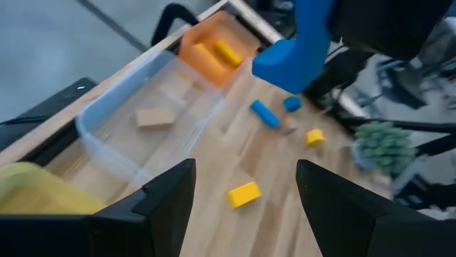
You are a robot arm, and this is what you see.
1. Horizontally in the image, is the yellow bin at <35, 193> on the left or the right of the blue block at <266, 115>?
left
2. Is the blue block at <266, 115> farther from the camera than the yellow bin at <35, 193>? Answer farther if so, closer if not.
farther
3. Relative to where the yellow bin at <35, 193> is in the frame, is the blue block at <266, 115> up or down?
up
